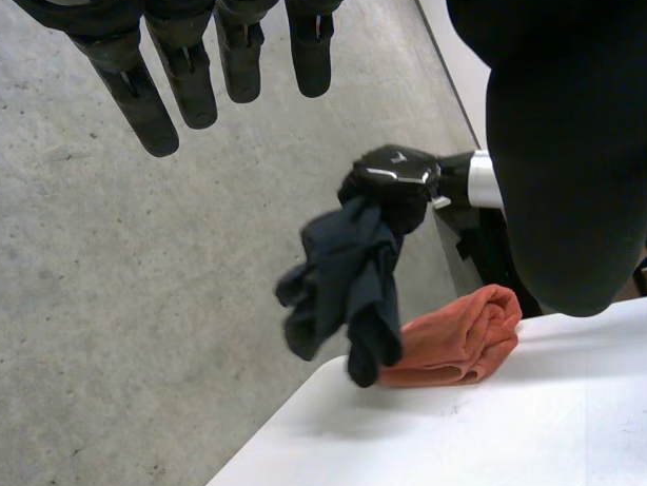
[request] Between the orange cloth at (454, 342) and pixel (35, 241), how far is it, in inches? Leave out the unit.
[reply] 23.9
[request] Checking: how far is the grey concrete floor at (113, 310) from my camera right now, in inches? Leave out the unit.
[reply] 24.9
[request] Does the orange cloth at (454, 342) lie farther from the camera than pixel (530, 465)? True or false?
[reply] true
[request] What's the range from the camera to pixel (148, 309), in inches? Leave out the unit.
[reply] 26.6
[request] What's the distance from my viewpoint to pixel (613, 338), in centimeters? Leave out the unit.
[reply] 53.7
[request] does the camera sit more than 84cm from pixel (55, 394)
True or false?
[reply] false
